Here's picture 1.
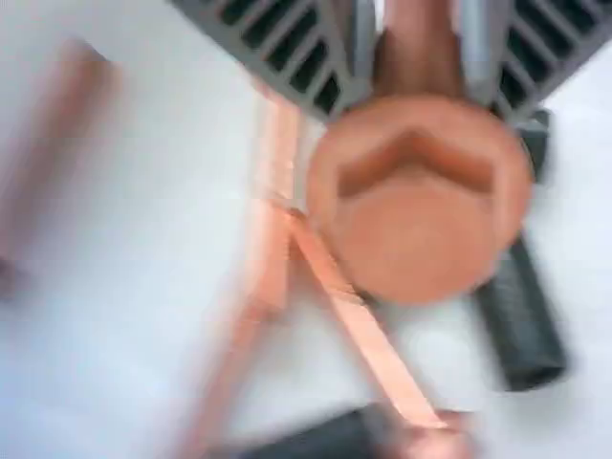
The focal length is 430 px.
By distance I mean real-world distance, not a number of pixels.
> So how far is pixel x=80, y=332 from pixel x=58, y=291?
2.7cm
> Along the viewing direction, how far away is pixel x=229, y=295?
24.7cm
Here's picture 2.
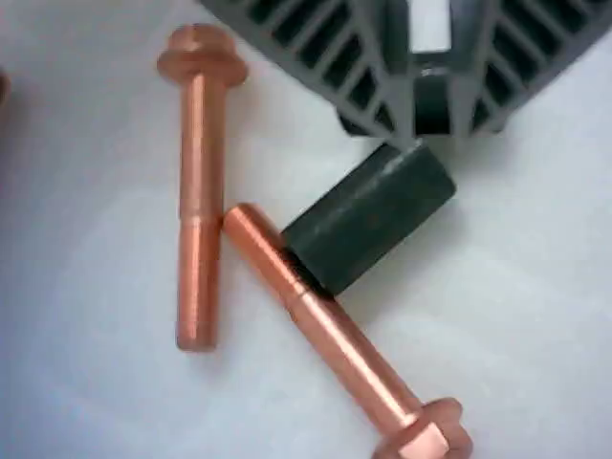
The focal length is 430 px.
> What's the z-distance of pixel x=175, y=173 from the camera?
17.0cm
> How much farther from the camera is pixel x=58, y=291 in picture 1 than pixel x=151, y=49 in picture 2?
7.6cm
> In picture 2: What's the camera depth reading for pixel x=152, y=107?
16.8cm
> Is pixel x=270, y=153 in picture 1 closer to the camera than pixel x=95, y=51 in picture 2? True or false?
False
